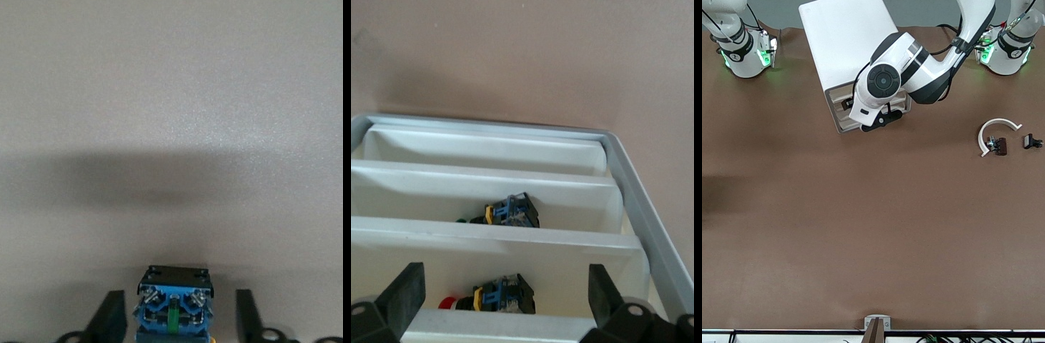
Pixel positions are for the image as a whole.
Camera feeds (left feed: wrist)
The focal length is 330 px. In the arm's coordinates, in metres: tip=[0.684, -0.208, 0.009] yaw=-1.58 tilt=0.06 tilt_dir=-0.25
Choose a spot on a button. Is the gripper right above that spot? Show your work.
Button: at (174, 324)
Spot straight below the gripper: (179, 305)
Offset right in the picture: about -0.002 m
Offset up in the picture: about -0.003 m
Picture right, in the arm's axes = (cos(yaw), sin(yaw)) = (cos(-1.58), sin(-1.58)) = (-0.009, -1.000)
Picture up, in the arm's axes = (-sin(yaw), cos(yaw)) = (1.000, -0.009)
Move = offset right * picture right + offset up * picture up = -0.002 * (-0.009, -1.000) + (-0.003) * (1.000, -0.009) = (-0.003, 0.002) m
Target = tip + move = (0.684, -0.208) + (-0.003, 0.002) = (0.681, -0.206) m
Distance to move = sqrt((-0.003)^2 + 0.002^2) = 0.004 m
Lined up (within 0.02 m)? 0.004 < 0.02, so yes
